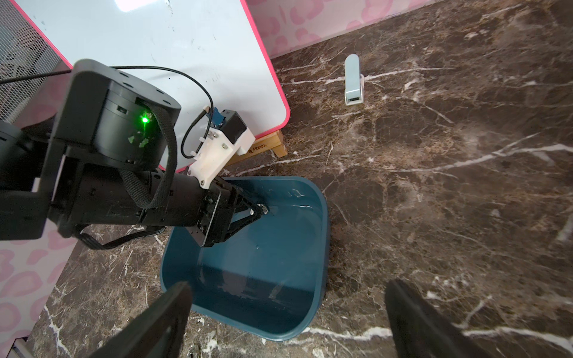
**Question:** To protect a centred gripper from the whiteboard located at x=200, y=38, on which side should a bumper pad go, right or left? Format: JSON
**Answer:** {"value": "left"}

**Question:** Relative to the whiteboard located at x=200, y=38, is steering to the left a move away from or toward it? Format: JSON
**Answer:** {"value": "toward"}

